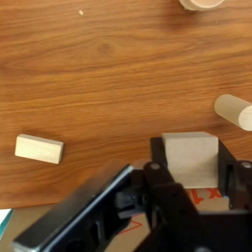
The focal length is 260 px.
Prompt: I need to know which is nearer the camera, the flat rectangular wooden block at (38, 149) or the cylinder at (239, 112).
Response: The cylinder.

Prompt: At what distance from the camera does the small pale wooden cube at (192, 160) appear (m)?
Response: The camera is 0.157 m from the small pale wooden cube at (192, 160).

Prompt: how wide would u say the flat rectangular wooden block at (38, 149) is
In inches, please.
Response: 1.3 in, roughly.

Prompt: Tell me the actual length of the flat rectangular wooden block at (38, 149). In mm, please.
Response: close to 65 mm

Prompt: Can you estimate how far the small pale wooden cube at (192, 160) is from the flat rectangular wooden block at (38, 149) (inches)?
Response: It's about 10.8 in.

